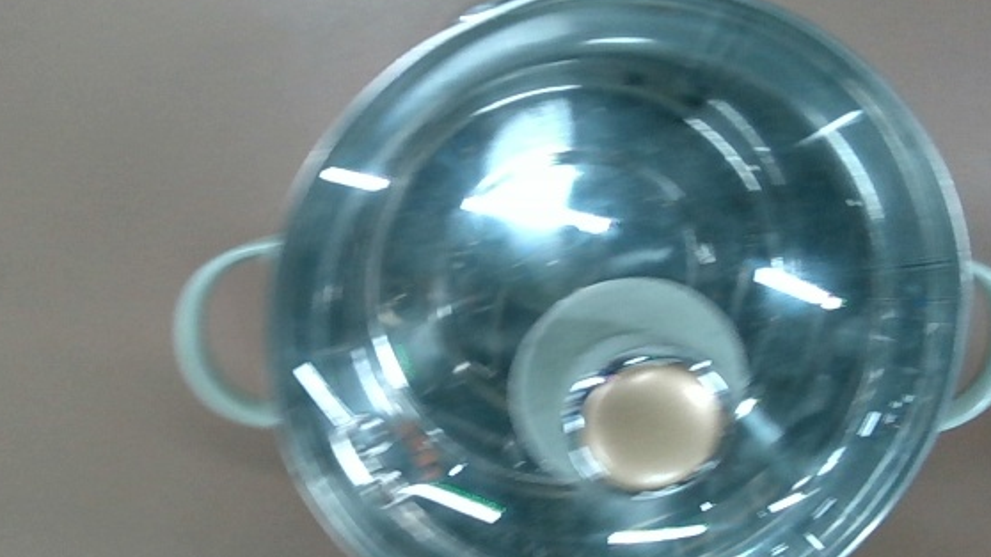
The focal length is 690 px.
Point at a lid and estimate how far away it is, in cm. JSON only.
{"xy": [629, 211], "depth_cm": 29.6}
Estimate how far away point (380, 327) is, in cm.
25.6
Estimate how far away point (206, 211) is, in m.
0.351
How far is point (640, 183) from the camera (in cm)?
29.1
